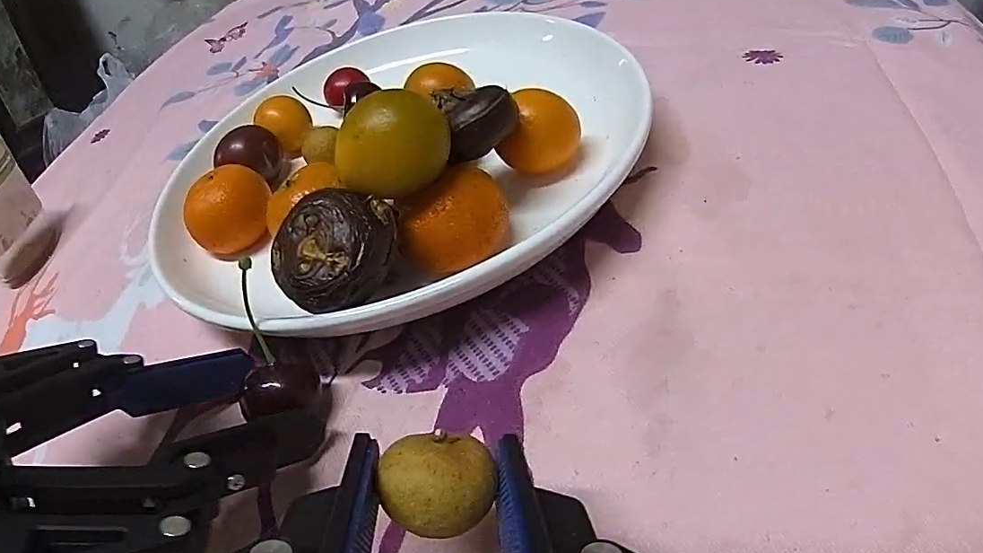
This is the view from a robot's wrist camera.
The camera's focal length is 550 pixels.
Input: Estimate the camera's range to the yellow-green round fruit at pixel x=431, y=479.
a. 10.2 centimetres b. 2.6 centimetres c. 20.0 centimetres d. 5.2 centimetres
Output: a
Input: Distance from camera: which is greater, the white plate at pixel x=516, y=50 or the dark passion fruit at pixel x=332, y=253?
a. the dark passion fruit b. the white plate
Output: b
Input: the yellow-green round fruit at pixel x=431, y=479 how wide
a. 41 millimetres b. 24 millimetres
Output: b
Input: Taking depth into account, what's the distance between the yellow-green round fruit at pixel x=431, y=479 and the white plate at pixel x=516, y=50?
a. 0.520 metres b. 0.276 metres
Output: b
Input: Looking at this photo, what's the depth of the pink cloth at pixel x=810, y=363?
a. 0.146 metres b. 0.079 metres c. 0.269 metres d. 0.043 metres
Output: a
